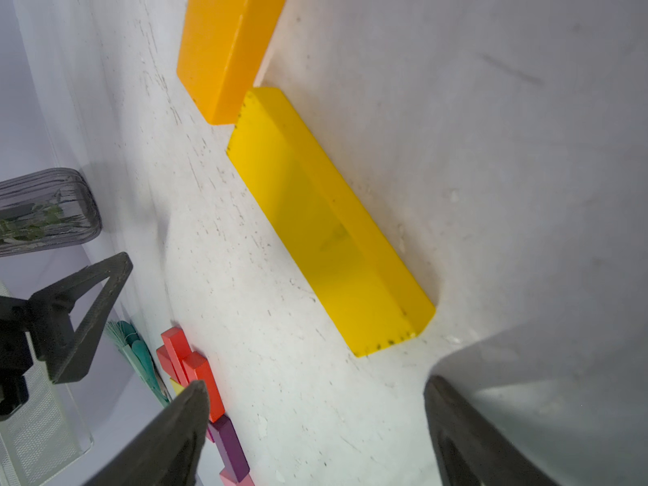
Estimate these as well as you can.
Prompt: How much extra distance from the camera does pixel column 222, row 395 have compared with pixel column 260, row 391?
Response: 0.067 m.

Prompt: How much extra distance from the camera does pixel column 167, row 388 have compared with pixel column 437, row 243?
Response: 0.398 m.

Prompt: How much extra distance from the camera does pixel column 267, row 309 have compared with pixel column 417, row 414?
Response: 0.048 m.

Prompt: How far from the camera would you say pixel column 452, row 310 is?
Response: 0.085 m or so.

Prompt: Not the pixel distance, the real one: how far is pixel column 260, row 391 from pixel column 437, row 243?
Response: Estimated: 0.175 m.

Prompt: If you stretched a string from pixel column 222, row 395 straight to pixel column 267, row 309, how long would it be?
Response: Estimated: 0.167 m.

Prompt: how far apart pixel column 417, row 414 and pixel column 167, row 388
Response: It comes to 0.518 m.

